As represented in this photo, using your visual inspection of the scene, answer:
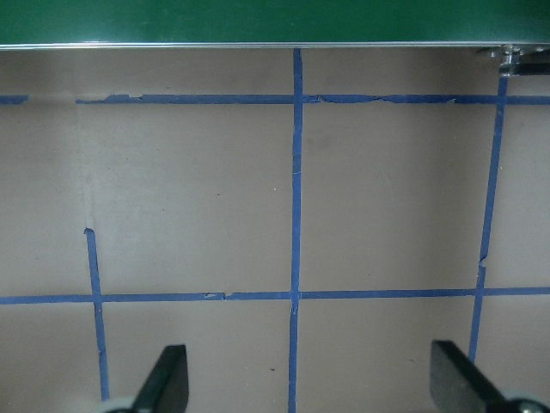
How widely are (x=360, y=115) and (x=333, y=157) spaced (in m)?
0.057

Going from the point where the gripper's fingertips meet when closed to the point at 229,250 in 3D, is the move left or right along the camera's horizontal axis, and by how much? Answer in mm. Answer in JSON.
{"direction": "left", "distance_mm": 70}

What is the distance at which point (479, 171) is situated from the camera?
0.484 metres

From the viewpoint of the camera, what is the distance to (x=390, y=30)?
378mm

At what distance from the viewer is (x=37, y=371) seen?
1.694 feet

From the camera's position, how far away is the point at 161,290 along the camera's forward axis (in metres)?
0.500

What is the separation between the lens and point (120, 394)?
528 millimetres

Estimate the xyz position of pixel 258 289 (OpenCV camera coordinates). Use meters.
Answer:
(-0.023, 0.105, 0.505)

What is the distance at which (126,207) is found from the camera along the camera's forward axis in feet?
1.564

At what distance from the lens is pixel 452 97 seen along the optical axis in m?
0.465

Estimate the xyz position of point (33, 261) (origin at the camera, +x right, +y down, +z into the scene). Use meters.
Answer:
(-0.296, 0.066, 0.486)

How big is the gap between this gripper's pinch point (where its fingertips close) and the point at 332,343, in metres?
0.389

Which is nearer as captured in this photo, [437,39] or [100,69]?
[437,39]

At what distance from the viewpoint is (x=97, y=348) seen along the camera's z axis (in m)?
0.513

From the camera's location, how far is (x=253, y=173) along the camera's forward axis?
18.67 inches

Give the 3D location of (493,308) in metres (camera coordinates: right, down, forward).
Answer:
(0.284, 0.133, 0.523)

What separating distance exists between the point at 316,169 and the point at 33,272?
36.8 centimetres

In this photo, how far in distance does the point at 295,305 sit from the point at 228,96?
0.884 feet

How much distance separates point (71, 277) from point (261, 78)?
13.10 inches

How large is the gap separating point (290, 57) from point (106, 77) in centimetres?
20.6

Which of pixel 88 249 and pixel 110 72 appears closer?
pixel 110 72

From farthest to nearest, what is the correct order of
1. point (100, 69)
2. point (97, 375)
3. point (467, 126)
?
point (97, 375) → point (467, 126) → point (100, 69)

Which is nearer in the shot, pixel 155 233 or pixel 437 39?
pixel 437 39

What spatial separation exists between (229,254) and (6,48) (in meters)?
0.309

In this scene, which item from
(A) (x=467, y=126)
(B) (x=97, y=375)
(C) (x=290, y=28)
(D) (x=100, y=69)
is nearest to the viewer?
(C) (x=290, y=28)

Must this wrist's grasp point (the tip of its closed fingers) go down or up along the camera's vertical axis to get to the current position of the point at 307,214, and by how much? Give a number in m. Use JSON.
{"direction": "up", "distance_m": 0.048}

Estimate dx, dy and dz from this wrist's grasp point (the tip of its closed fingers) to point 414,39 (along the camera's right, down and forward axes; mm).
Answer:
(119, -217, 220)
